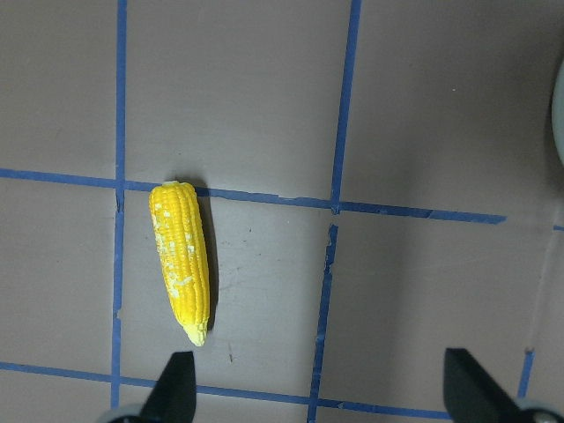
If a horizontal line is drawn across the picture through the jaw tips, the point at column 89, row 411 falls below it.
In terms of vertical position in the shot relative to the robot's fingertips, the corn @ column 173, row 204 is further up.
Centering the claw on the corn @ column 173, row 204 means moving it 12.4 cm to the left and 3.8 cm up.
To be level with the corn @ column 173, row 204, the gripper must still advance 24.6 cm.
